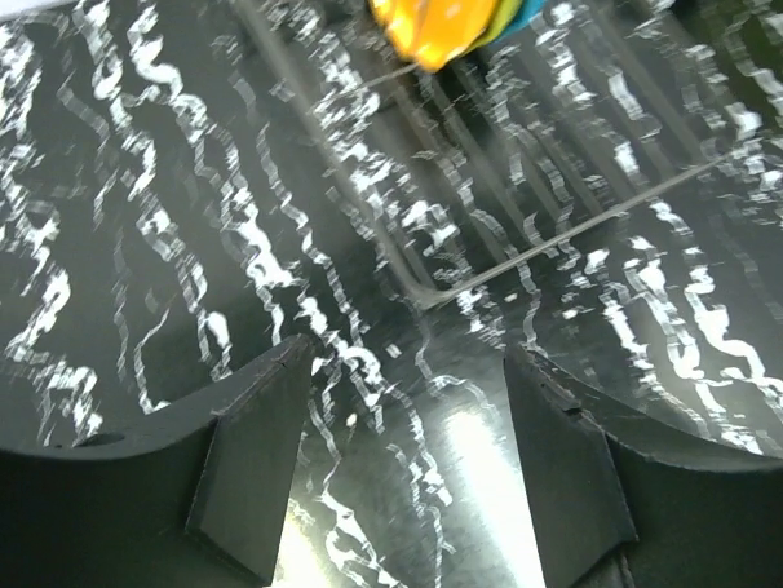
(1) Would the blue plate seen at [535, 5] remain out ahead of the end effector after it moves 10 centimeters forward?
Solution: Yes.
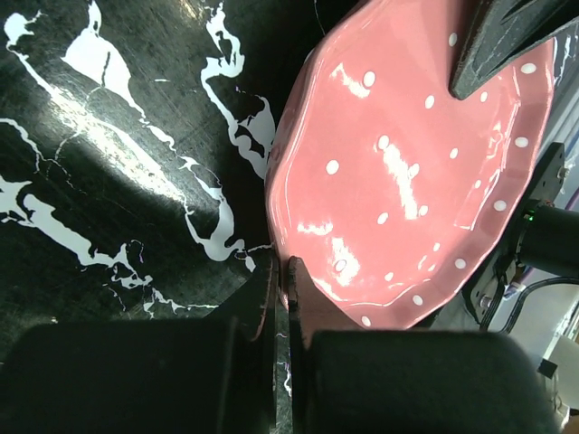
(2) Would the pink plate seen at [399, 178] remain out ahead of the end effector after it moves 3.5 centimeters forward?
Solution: Yes.
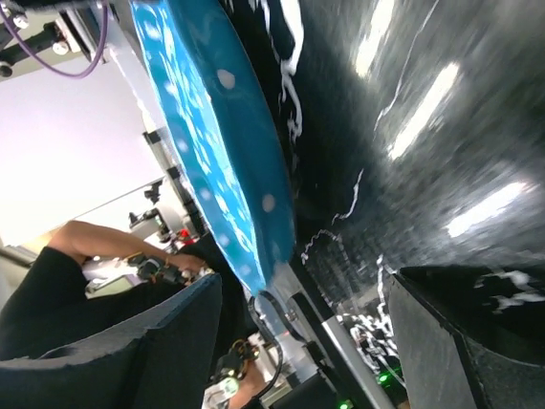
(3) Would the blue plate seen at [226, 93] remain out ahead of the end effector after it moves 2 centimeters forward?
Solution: Yes.
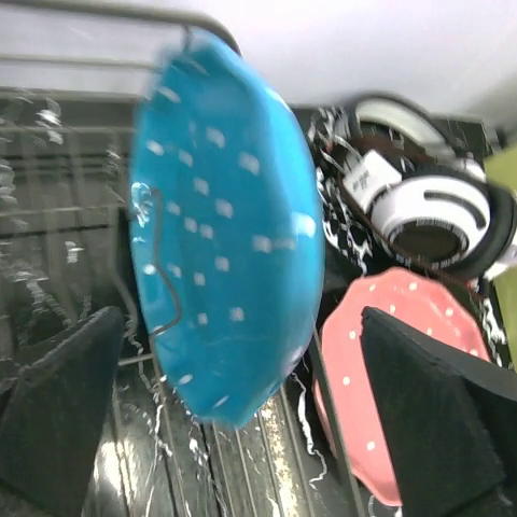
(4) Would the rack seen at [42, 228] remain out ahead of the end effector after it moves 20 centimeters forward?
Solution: No.
